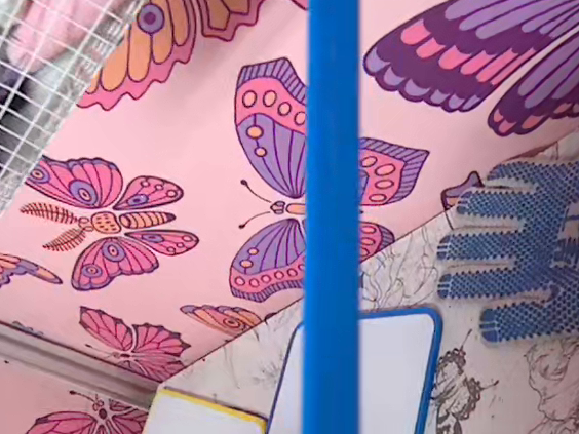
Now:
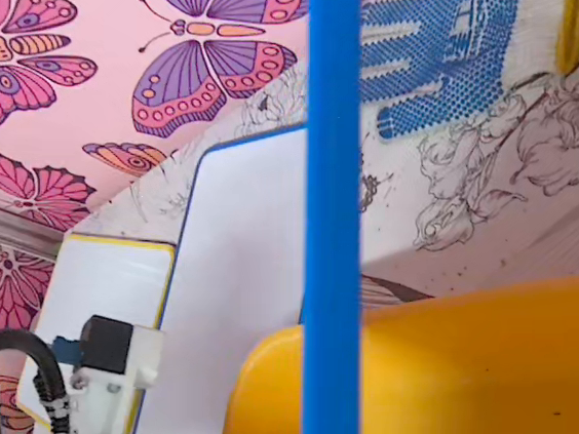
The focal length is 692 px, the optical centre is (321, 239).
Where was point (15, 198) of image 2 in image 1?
[114, 350]
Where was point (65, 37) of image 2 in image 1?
[170, 214]
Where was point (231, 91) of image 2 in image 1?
hidden
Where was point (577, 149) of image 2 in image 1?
out of view
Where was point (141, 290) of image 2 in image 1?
out of view
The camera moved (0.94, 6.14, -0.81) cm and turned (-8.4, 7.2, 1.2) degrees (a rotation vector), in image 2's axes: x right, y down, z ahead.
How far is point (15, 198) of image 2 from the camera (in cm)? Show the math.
Match in image 1: (114, 350)
Lens distortion: small, but non-square pixels can throw off triangulation
Depth by eye ≈ 90.7 cm
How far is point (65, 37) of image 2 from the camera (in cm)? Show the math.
Match in image 1: (170, 214)
Lens distortion: small, but non-square pixels can throw off triangulation
Depth by eye ≈ 64.9 cm
